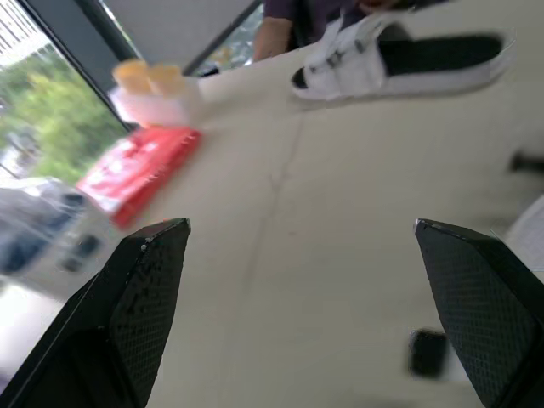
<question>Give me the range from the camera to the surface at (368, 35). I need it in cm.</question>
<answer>32.2</answer>
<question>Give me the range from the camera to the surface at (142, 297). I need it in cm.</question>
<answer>6.7</answer>
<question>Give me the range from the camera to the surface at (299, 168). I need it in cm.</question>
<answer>32.7</answer>
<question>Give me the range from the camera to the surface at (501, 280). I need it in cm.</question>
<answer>6.4</answer>
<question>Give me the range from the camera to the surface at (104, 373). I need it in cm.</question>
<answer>6.0</answer>
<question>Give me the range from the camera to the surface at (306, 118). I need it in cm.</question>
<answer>37.7</answer>
